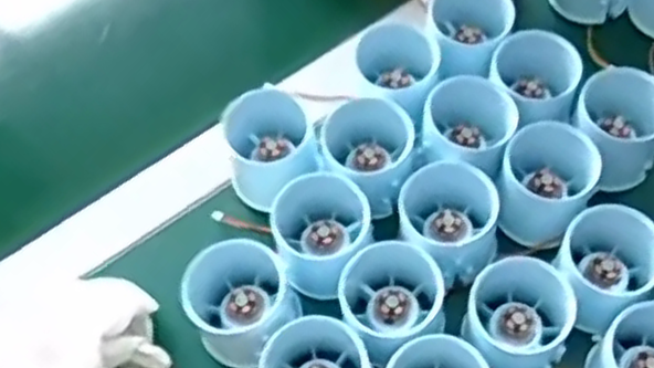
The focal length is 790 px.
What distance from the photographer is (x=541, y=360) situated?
1.292 feet

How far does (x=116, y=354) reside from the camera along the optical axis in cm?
42.1

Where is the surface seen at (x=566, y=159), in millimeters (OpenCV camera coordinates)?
(138, -14, 444)

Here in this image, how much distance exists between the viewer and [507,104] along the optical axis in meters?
0.448

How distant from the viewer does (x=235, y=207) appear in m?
0.480

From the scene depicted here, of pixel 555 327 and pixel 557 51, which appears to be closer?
pixel 555 327

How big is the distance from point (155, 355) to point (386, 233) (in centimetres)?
14.5

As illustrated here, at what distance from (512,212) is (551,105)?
0.067 meters

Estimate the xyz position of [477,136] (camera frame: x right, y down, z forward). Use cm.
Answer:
(8.8, -2.8, 45.3)

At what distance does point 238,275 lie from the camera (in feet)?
1.452

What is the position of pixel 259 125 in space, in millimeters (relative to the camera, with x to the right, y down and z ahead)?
(-40, -35, 480)

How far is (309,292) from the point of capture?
44.5 centimetres

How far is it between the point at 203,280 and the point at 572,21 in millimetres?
304

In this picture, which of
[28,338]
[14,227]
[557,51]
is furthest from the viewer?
[14,227]

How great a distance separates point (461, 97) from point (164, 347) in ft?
0.723

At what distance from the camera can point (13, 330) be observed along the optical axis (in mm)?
421

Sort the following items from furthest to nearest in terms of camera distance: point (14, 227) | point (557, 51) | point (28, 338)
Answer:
point (14, 227) → point (557, 51) → point (28, 338)

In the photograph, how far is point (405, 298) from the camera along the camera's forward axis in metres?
0.411

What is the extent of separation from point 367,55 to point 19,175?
0.628 m

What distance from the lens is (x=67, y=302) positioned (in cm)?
43.1

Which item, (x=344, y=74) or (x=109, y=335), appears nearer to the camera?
(x=109, y=335)

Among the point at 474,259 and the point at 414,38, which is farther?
the point at 414,38

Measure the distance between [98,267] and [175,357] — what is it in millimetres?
68
